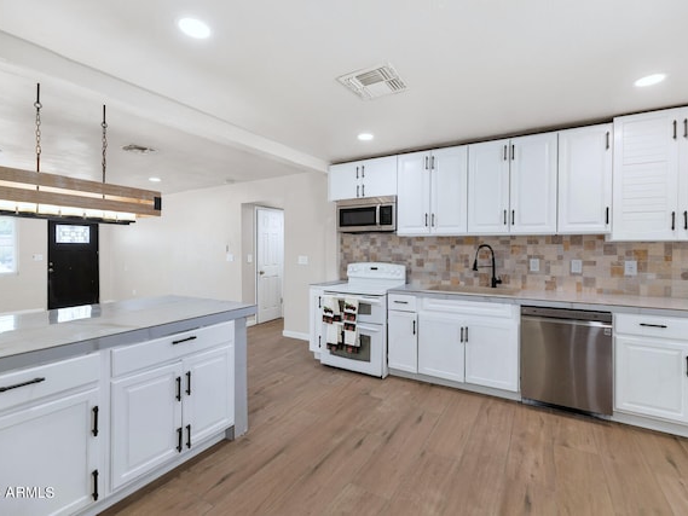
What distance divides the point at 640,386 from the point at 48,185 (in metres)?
3.96

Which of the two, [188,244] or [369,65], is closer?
[369,65]

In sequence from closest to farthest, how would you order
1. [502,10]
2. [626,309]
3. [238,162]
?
1. [502,10]
2. [626,309]
3. [238,162]

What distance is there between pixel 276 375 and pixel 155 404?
180 centimetres

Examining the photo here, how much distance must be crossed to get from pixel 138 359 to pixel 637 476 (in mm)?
2897

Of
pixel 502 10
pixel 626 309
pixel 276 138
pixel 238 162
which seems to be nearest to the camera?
pixel 502 10

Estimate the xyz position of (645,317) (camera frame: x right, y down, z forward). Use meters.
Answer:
(2.18, 0.43, 2.40)

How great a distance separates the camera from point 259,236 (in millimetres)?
5955

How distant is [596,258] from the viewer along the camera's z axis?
3030mm

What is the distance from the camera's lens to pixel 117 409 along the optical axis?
1.71 meters

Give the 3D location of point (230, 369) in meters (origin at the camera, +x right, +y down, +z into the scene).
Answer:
(-0.77, 0.76, 2.32)

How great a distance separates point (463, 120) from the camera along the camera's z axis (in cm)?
289

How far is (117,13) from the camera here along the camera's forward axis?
5.32 feet

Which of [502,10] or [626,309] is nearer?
[502,10]

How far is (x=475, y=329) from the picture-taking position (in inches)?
119

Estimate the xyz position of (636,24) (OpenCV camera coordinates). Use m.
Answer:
(1.43, -1.14, 1.62)

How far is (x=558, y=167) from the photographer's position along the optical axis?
290 centimetres

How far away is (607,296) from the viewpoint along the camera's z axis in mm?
2839

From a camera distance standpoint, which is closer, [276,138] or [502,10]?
[502,10]

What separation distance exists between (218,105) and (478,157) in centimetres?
236

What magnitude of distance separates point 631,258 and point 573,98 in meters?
1.51

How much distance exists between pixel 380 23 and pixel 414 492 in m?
2.47

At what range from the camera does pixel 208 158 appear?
4.14 metres
